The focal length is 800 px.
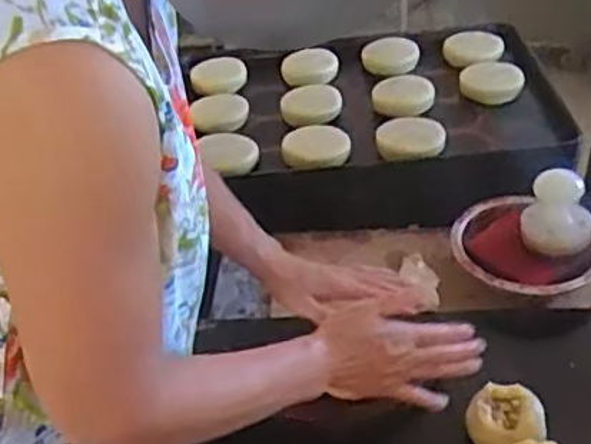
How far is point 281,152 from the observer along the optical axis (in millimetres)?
1186

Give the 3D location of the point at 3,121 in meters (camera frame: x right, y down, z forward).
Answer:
(-0.181, -0.062, 0.486)

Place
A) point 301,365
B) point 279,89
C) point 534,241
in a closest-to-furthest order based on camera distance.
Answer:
point 301,365 → point 534,241 → point 279,89

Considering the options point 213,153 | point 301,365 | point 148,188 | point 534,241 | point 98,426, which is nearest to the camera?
point 148,188

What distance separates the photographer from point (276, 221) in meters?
1.155

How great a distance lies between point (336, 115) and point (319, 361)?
60.8 cm

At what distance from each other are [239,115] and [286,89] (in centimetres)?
11.9

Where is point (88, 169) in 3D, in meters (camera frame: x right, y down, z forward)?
(-0.134, -0.034, 0.509)

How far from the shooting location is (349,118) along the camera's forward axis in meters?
1.272

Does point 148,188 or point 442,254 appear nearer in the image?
point 148,188

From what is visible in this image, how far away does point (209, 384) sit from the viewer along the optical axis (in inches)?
25.20

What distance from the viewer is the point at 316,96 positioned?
4.223ft

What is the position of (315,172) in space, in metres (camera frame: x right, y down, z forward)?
(0.028, -0.070, 1.129)

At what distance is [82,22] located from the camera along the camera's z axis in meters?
0.467

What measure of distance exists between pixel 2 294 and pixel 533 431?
52.1 centimetres

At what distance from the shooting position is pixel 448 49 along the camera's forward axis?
1373 millimetres

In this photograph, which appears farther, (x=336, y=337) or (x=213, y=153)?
(x=213, y=153)

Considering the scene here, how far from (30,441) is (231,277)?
17.43 inches

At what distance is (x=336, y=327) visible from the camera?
742 millimetres

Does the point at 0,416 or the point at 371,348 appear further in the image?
the point at 371,348

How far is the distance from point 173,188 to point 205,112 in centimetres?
74.1

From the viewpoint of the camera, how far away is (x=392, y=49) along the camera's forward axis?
1366 mm

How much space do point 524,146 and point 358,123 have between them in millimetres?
261
